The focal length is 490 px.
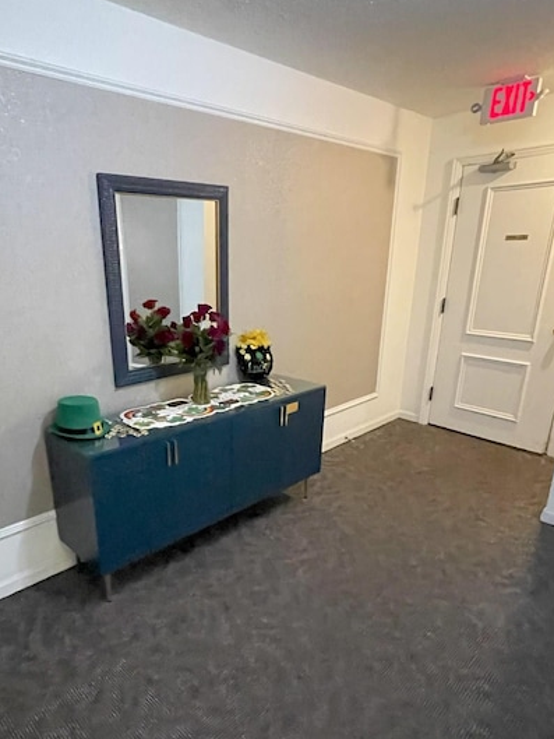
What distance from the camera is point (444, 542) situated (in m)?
2.63

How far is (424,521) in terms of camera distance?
2822 mm

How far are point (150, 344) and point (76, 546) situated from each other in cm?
100

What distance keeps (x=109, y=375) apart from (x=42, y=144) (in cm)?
97

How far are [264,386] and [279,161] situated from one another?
4.13 feet

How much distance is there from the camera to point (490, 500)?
10.2 feet

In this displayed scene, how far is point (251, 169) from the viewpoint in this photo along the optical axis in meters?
2.81

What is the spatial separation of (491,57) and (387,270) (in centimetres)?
140

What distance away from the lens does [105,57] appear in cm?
211

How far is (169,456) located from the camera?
2.13 meters

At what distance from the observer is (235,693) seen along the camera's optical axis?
5.28 feet

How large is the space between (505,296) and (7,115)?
338cm

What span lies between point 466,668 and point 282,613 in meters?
0.71

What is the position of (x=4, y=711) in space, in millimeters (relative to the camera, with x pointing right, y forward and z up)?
(-927, 1447, -1168)

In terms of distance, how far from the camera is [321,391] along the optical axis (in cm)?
293

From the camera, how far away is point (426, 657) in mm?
1859

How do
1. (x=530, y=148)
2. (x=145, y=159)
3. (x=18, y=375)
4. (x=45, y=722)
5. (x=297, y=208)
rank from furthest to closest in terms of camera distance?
1. (x=530, y=148)
2. (x=297, y=208)
3. (x=145, y=159)
4. (x=18, y=375)
5. (x=45, y=722)

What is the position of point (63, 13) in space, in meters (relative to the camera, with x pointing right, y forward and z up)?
(-0.83, 1.96, 1.33)

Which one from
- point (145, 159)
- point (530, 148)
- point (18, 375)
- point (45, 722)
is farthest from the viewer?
point (530, 148)

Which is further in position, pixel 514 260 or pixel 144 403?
pixel 514 260

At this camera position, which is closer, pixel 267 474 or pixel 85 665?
pixel 85 665

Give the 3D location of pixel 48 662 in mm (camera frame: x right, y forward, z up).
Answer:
(-872, 1660, -1119)
